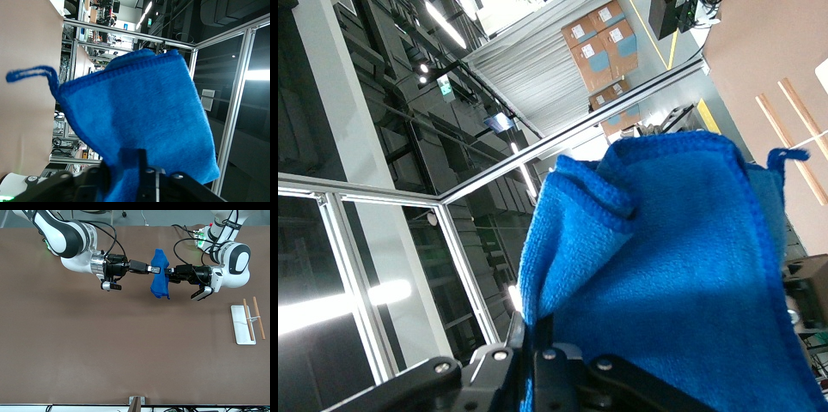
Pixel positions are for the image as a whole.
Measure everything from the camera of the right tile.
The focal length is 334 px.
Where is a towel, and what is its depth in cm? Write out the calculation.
Location: (674, 284)
Edges: (520, 289), (779, 270)
Apparent size = sqrt((779 - 520)**2 + (289 - 270)**2) = 260 px
Physical size ~ 11.1 cm
Depth = focal length * physical size / apparent size = 334 * 11.1 / 260 = 14.3 cm
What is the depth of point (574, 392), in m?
0.09
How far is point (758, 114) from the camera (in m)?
0.97
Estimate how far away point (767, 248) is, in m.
0.14
